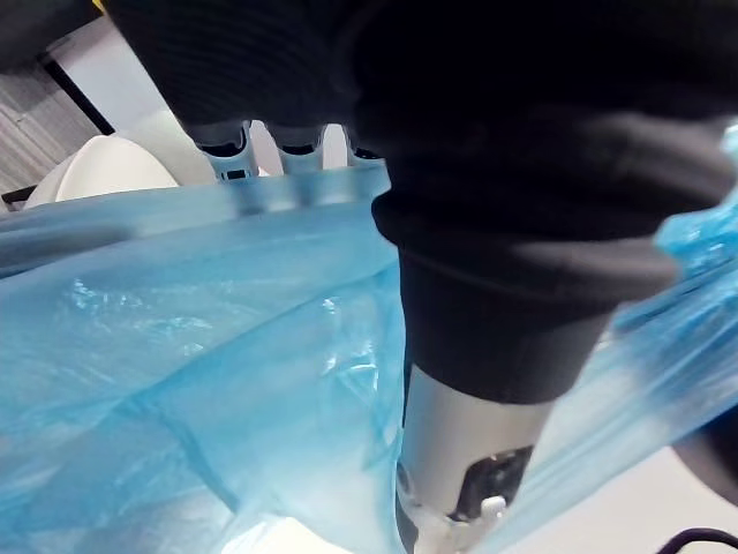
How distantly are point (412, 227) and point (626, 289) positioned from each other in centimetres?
4.1

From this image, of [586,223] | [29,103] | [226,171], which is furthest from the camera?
[29,103]

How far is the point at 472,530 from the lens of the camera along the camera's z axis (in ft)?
0.293

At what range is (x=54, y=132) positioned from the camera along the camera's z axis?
103.5cm

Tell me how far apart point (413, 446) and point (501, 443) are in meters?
0.020

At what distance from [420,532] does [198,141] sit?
12.5 centimetres

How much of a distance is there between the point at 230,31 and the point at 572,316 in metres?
0.081

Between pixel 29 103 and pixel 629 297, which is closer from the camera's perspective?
pixel 629 297

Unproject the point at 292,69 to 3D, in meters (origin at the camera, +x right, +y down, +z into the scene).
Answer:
(-0.016, -0.040, 0.064)

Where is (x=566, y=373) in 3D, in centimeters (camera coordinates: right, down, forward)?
(3.9, 1.8, 7.2)

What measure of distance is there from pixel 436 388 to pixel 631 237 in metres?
0.047

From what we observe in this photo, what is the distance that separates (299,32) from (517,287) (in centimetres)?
5.7

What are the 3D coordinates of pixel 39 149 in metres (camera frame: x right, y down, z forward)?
(-0.932, -0.380, 0.962)

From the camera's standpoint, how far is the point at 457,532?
3.52 inches

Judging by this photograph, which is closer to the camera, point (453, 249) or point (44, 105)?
point (453, 249)

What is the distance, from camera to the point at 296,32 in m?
0.056

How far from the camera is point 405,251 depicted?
72 millimetres

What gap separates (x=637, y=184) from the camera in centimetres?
5.4

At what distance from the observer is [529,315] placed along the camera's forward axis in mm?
69

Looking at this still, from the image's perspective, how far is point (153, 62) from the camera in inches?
3.16

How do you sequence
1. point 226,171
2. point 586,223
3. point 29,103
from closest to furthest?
point 586,223
point 226,171
point 29,103

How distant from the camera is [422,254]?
2.72 inches

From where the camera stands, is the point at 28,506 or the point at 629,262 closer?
the point at 629,262
